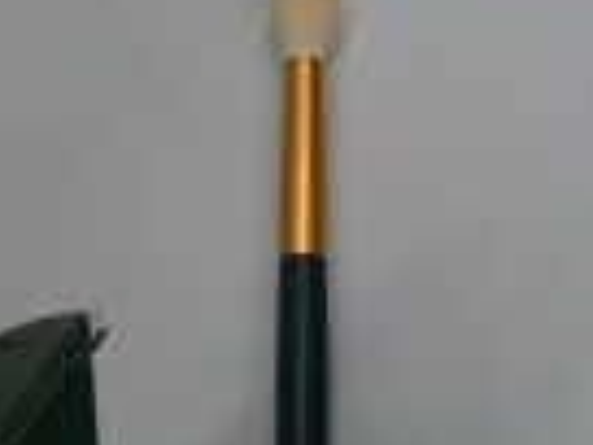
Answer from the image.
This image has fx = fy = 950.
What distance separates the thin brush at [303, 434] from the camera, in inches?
5.5 in
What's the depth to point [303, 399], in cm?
14.1 cm
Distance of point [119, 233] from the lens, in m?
0.157 m
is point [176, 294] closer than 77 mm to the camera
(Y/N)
N
